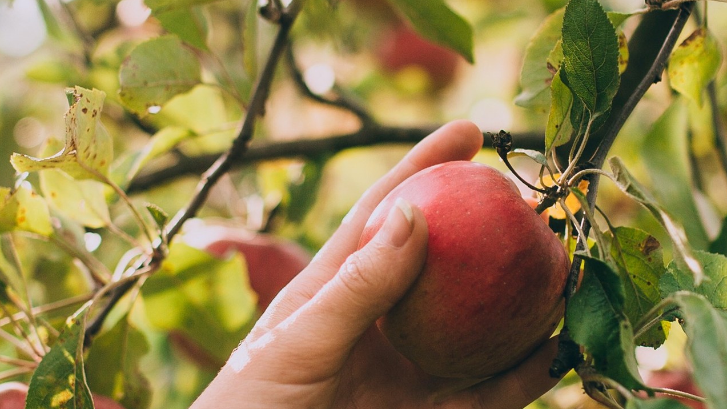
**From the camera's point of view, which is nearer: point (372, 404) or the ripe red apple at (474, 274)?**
The ripe red apple at (474, 274) is nearer.

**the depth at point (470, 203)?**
Estimated at 45.5cm.

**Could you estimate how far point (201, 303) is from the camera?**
That's 55.3cm.

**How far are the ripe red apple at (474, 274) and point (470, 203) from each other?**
Somewhere around 2.4cm.

